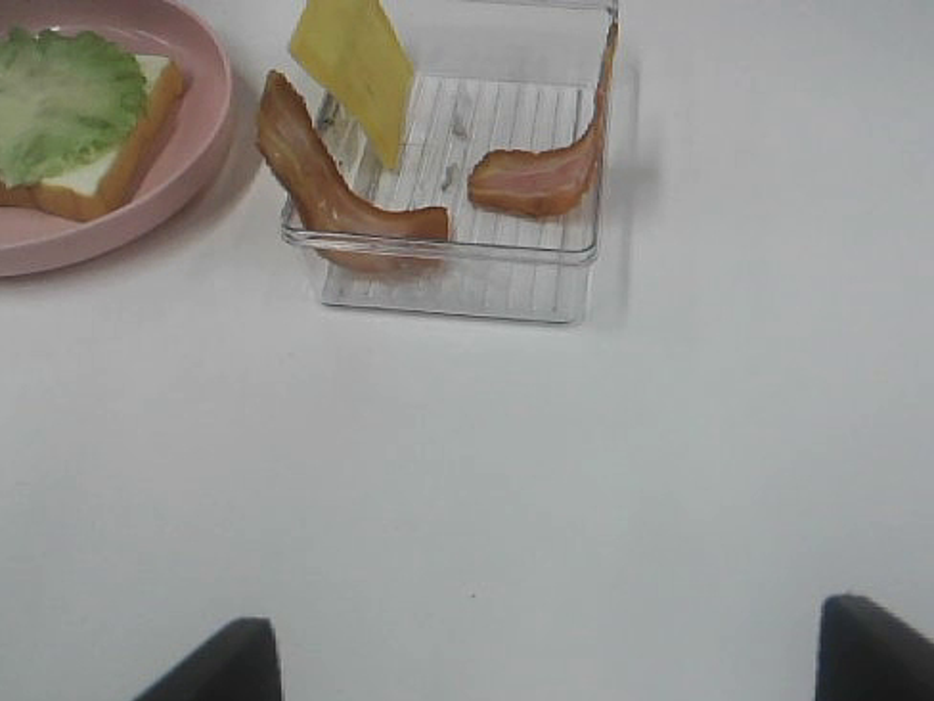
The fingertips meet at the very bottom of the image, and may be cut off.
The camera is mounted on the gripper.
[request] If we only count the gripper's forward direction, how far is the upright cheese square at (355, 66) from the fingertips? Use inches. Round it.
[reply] Around 15in
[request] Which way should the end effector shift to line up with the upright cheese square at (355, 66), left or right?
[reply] Left
